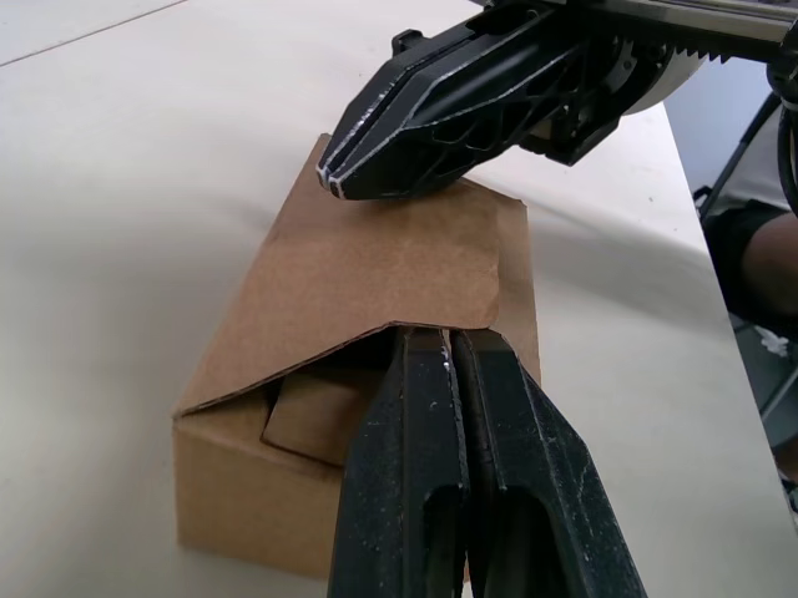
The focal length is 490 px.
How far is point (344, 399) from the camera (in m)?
0.093
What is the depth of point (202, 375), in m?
0.089
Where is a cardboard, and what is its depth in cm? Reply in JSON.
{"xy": [267, 414], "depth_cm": 9.0}
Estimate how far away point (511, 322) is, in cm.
12.0
